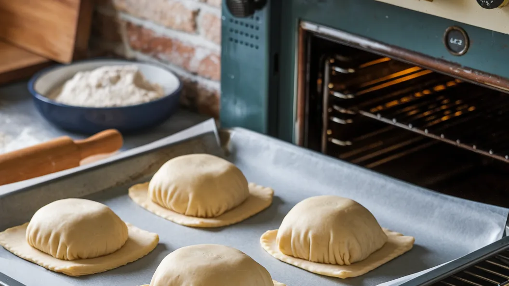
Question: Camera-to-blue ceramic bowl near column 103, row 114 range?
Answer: Approximately 4.4 ft.

